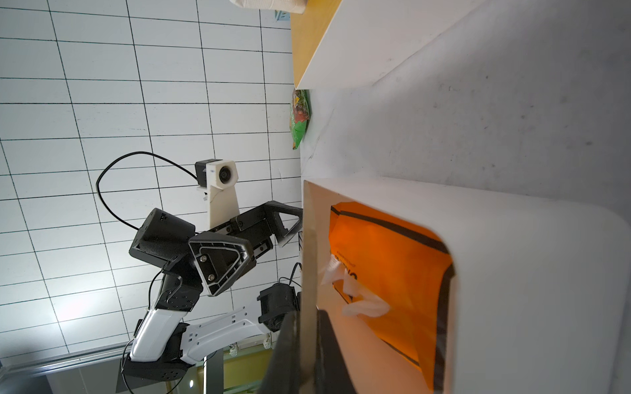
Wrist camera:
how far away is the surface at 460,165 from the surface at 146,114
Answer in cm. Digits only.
76.0
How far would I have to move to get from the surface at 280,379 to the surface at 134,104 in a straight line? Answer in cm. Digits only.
78.6
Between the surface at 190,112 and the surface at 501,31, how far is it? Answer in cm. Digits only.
71.0
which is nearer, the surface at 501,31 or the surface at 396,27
surface at 501,31
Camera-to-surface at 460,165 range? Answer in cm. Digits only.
17.4
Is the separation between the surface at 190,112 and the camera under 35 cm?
nope
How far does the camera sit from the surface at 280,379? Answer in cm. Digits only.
6.0
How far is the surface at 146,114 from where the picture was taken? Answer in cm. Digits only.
61.2
